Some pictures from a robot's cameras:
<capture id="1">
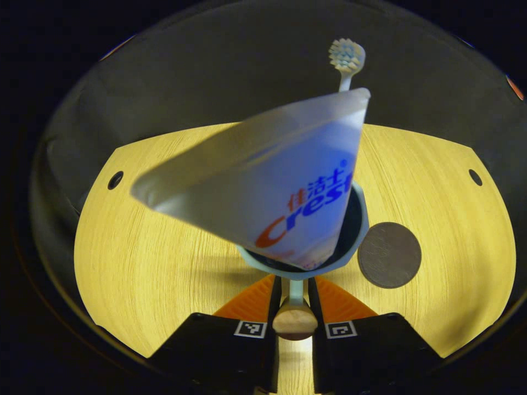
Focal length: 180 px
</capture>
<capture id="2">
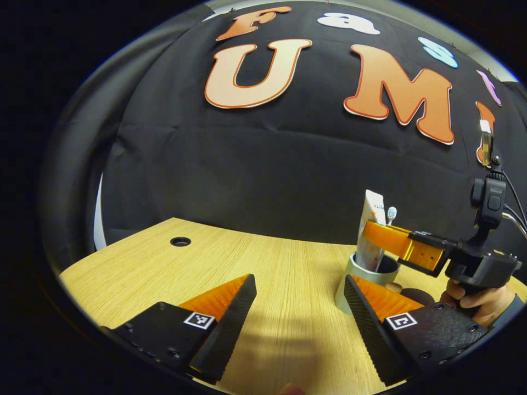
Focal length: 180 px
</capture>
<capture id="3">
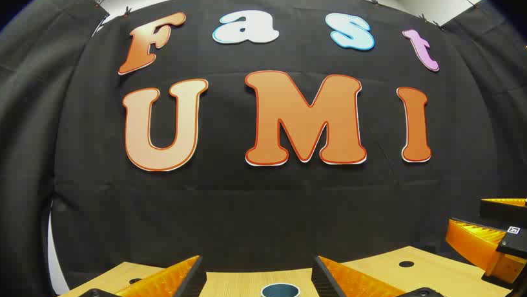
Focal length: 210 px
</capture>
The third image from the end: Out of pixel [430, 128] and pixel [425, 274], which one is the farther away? pixel [430, 128]
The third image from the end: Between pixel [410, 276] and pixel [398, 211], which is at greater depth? pixel [398, 211]
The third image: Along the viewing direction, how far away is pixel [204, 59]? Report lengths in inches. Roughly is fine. 21
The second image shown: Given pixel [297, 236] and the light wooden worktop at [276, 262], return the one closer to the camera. light wooden worktop at [276, 262]
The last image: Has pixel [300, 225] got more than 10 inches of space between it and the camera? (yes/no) Yes
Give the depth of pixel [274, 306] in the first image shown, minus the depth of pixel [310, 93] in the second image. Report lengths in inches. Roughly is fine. -3
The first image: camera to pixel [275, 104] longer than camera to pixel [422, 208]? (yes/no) Yes
